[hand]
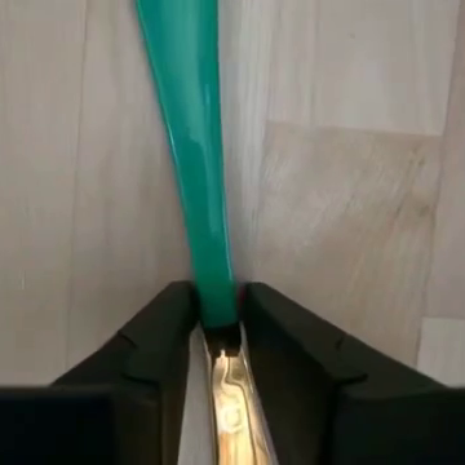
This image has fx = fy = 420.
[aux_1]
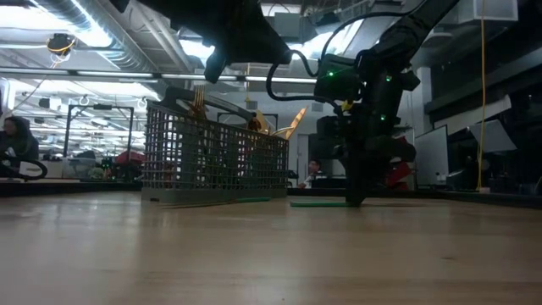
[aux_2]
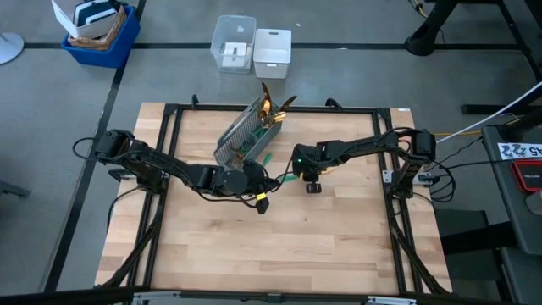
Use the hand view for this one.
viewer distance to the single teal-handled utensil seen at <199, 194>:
88 millimetres.
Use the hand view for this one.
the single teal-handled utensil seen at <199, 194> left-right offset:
6 millimetres left.
